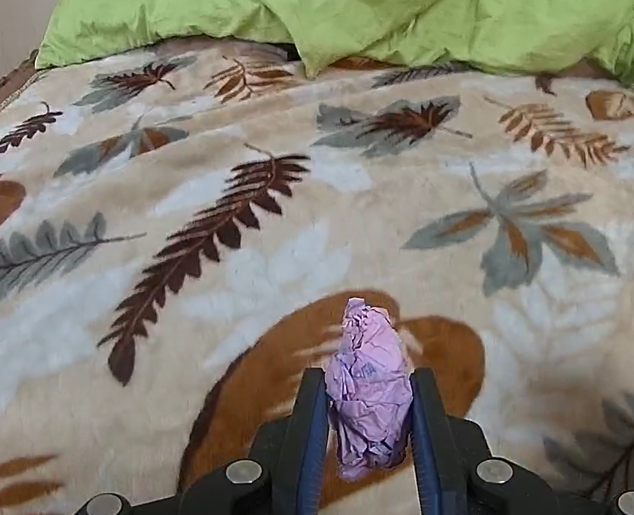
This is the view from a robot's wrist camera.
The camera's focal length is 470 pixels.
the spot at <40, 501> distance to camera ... 16.0 centimeters
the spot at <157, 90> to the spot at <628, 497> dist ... 57.2 centimeters
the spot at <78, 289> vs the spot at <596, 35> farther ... the spot at <596, 35>
